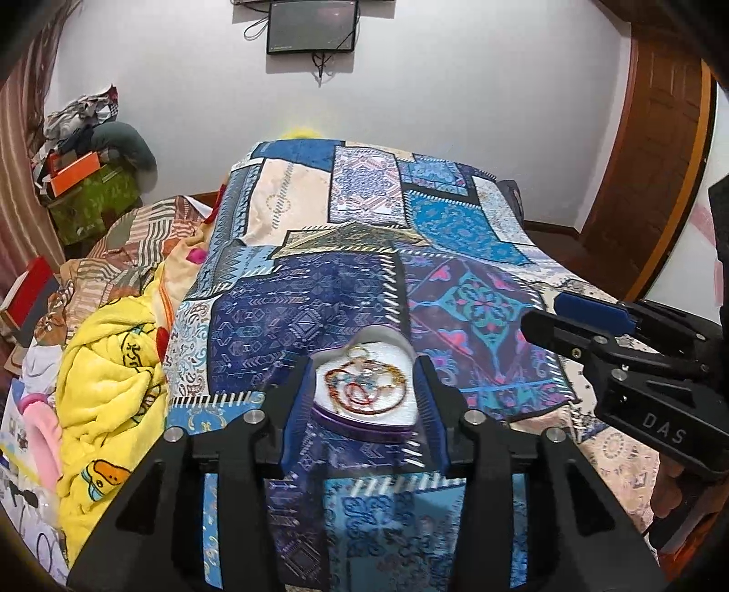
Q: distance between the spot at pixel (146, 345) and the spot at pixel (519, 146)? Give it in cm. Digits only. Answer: 191.4
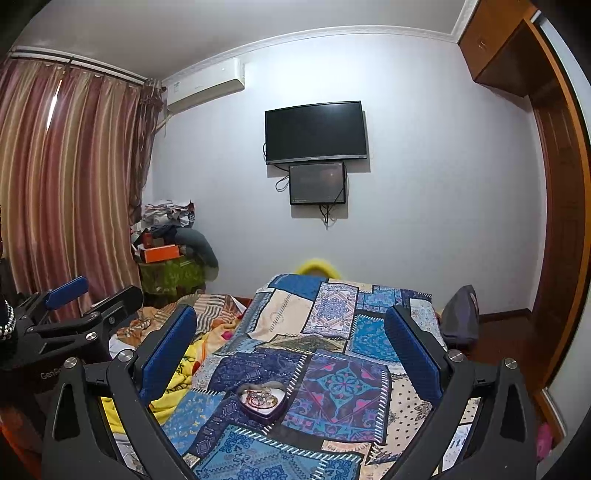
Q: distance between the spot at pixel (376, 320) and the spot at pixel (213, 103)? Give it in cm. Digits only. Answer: 213.0
